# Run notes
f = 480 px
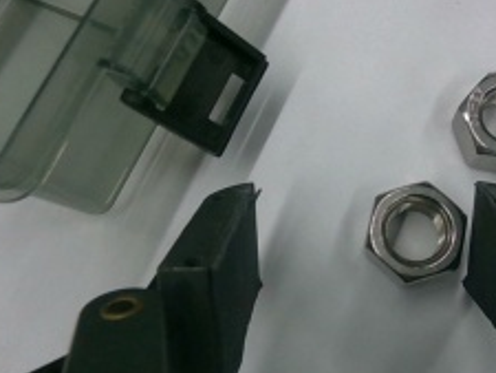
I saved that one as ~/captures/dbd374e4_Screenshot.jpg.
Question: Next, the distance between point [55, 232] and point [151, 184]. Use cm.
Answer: 2.7

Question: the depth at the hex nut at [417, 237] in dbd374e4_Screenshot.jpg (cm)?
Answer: 10.9

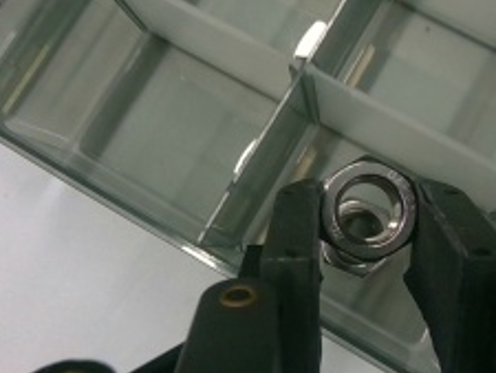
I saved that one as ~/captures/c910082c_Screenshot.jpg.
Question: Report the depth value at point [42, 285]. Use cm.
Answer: 16.2

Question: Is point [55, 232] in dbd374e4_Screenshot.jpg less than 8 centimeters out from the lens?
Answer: No.

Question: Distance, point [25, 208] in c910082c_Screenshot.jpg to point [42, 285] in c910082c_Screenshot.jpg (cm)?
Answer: 2.6

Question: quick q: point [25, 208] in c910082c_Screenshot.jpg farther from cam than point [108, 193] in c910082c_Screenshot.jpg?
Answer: Yes.

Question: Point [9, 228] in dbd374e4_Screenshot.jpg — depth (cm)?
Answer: 13.3

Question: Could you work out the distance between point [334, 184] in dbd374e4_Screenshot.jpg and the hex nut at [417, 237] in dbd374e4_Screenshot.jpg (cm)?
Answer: 2.4

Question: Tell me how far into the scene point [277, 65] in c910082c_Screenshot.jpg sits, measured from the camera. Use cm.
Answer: 11.9

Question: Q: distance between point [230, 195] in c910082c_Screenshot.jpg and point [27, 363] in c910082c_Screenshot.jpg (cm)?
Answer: 9.4

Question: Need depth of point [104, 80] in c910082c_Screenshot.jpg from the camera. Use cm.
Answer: 16.5

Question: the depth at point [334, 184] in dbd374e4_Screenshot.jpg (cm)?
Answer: 11.6

